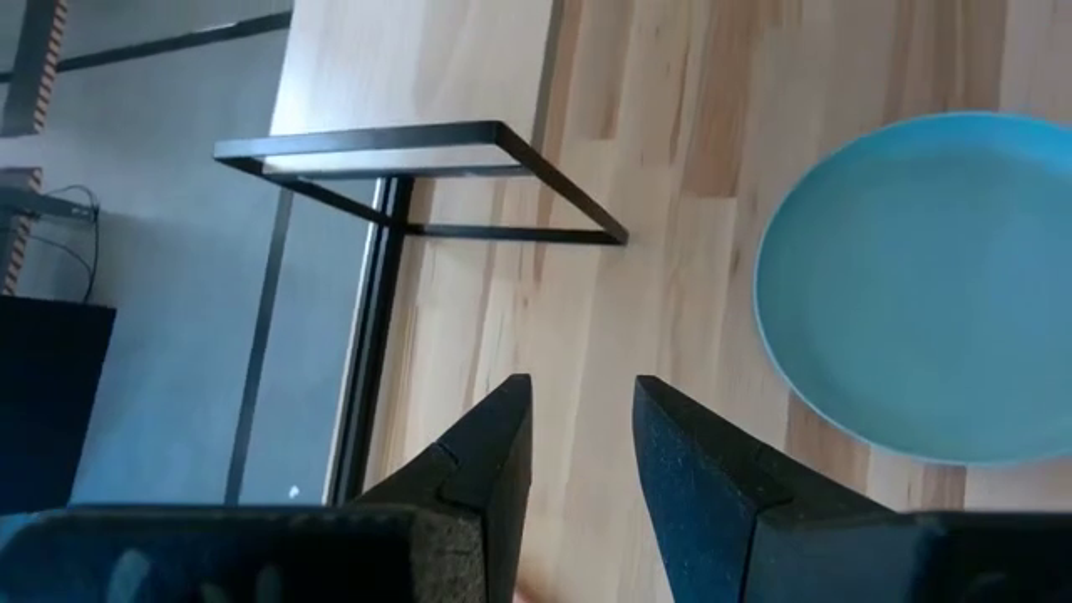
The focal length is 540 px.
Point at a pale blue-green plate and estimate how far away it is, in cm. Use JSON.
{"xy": [913, 265], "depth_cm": 30.5}
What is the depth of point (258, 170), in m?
0.344
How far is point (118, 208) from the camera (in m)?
2.406
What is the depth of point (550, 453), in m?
0.391
